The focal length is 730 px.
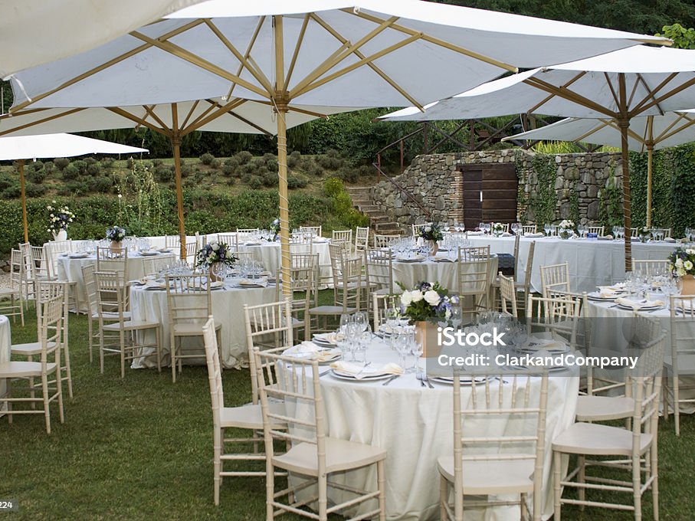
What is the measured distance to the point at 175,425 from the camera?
6.16 meters

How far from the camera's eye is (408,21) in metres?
5.53

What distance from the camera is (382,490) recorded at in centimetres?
391

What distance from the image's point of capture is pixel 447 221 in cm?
1901

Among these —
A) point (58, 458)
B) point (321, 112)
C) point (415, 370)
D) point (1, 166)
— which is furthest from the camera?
point (1, 166)

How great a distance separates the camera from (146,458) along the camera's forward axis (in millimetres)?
5402

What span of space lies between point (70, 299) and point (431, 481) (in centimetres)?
969

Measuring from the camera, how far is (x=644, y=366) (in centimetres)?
389

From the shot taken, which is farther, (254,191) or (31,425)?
(254,191)

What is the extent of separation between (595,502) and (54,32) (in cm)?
356

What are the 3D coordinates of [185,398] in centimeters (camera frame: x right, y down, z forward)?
(-155, 132, 696)

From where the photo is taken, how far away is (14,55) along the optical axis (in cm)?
234

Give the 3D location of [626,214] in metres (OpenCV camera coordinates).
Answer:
(3.46, -0.58, 9.03)

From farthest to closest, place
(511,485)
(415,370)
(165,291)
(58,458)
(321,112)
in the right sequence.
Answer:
(321,112)
(165,291)
(58,458)
(415,370)
(511,485)

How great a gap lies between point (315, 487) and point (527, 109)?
6513 mm

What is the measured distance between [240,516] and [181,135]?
260 inches

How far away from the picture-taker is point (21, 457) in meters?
5.53

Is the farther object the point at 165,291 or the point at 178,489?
the point at 165,291

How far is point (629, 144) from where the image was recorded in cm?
1372

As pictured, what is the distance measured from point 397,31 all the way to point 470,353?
121 inches

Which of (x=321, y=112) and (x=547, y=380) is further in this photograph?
(x=321, y=112)

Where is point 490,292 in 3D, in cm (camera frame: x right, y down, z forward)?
(200, 45, 1023)

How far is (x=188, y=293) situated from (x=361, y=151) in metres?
17.2
